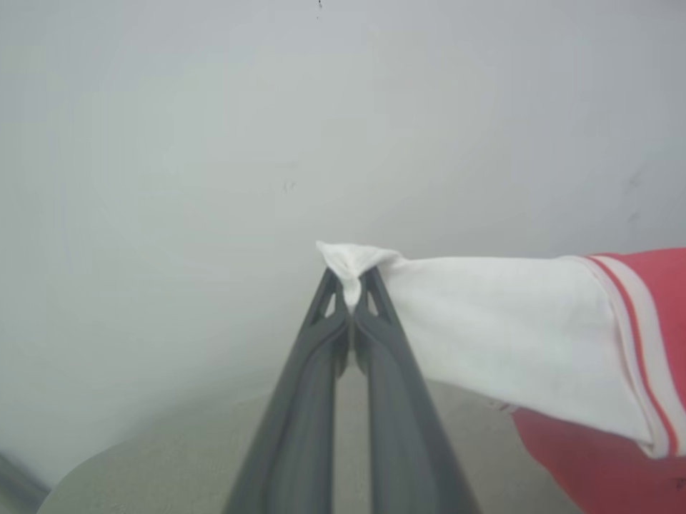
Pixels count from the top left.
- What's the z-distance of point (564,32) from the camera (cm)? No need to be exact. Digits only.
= 55
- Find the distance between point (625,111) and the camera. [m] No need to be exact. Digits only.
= 0.62
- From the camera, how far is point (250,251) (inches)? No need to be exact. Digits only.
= 23
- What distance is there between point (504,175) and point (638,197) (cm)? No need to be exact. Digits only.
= 36
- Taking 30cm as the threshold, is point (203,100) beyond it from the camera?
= Yes.
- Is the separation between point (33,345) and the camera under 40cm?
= No.
